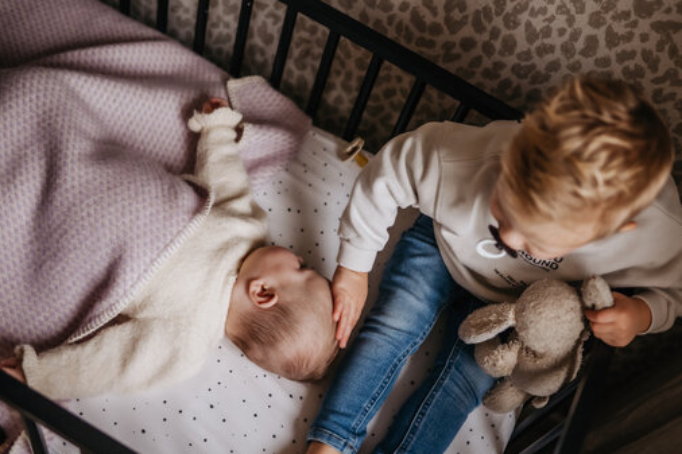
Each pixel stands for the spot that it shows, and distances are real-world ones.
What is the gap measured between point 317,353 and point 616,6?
0.76m

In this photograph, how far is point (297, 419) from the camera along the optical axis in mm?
973

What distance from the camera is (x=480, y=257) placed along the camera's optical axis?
36.7 inches

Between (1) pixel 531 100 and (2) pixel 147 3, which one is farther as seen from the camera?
(2) pixel 147 3

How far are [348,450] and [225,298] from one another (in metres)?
0.32

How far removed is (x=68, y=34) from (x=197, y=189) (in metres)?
0.44

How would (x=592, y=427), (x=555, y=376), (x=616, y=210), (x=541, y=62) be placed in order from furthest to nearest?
(x=592, y=427)
(x=541, y=62)
(x=555, y=376)
(x=616, y=210)

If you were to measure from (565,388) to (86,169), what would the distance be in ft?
2.85

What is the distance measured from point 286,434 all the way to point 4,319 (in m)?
0.48

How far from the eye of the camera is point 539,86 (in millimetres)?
1085

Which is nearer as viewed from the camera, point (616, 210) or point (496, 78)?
point (616, 210)

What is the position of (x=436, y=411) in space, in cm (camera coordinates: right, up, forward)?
(16, -31, 95)

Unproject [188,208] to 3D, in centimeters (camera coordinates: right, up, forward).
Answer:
(-26, 3, 99)

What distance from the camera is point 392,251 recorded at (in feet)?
3.72

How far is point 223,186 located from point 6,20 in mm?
534

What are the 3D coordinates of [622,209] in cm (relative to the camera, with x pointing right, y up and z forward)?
(29, 2, 59)

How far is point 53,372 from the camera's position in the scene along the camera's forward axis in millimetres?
863

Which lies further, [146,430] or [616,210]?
[146,430]

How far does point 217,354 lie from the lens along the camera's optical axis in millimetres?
999

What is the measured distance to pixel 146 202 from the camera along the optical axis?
0.96m

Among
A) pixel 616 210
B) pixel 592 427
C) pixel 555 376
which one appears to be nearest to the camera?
pixel 616 210

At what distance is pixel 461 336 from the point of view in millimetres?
888

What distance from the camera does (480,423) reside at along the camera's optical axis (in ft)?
3.34
